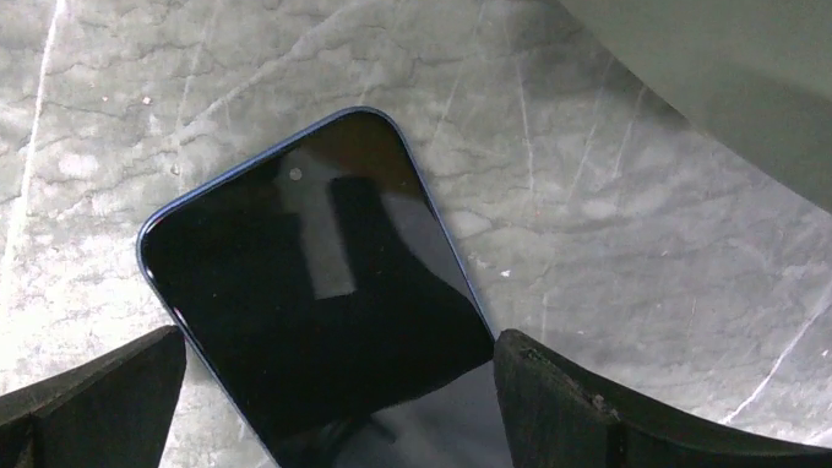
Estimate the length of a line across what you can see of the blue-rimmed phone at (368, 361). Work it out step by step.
Actual span ~ 7.8 cm
Endpoints: (250, 426), (478, 301)
Span in pixels = sqrt((478 - 250)**2 + (426 - 301)**2) = 260 px
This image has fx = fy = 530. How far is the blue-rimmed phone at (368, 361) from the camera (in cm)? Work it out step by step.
Depth = focal length * actual span / span in pixels = 530 * 7.8 / 260 = 15.9 cm
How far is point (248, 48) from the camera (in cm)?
13.2
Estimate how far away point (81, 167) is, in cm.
14.0
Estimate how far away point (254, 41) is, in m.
0.132
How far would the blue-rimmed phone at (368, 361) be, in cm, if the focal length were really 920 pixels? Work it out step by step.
Depth = focal length * actual span / span in pixels = 920 * 7.8 / 260 = 27.6 cm
